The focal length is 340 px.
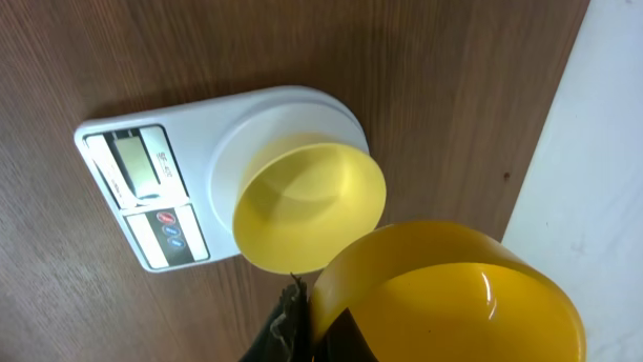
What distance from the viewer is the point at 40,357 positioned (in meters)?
0.345

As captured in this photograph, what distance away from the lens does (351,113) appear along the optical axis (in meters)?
0.297

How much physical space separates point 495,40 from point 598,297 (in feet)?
1.095

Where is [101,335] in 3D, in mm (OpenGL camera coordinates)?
(-235, -164, -357)

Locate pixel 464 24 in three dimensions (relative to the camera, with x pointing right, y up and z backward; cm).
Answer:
(13.1, 14.3, -31.3)

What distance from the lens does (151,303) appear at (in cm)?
35.8

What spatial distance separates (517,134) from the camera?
418 millimetres

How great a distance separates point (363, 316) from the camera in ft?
0.331

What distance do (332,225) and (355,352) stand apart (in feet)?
0.812

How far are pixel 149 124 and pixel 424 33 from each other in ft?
0.791

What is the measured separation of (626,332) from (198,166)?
49.9 cm

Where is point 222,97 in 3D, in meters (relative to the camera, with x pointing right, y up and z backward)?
(-0.075, 0.063, -0.258)

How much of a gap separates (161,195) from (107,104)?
78 millimetres

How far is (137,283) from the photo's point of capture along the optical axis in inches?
13.29

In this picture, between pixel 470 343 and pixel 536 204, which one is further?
pixel 536 204

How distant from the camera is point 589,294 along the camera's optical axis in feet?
1.380

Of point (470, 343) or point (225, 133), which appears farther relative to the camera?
point (225, 133)

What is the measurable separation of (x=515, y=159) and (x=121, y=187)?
1.467ft

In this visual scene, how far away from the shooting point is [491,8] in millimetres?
314

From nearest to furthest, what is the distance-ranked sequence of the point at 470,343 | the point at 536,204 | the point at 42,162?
the point at 470,343
the point at 42,162
the point at 536,204

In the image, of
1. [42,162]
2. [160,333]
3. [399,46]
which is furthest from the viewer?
[160,333]

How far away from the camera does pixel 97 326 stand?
13.74 inches

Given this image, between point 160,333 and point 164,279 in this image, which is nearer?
point 164,279
